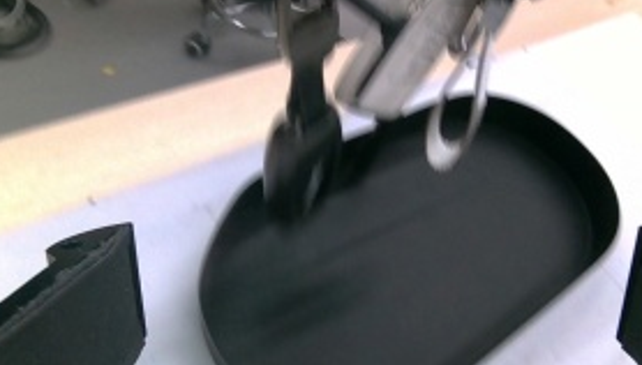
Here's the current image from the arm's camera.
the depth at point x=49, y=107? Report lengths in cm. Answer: I'd estimate 115.6 cm.
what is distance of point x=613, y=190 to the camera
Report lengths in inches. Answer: 13.5 in or so.
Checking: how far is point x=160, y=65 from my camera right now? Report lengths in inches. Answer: Estimated at 51.4 in.
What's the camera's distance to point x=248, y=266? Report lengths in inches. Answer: Estimated at 11.1 in.
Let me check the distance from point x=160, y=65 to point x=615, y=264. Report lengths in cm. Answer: I'd say 119.7 cm.
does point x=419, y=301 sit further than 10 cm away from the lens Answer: Yep.
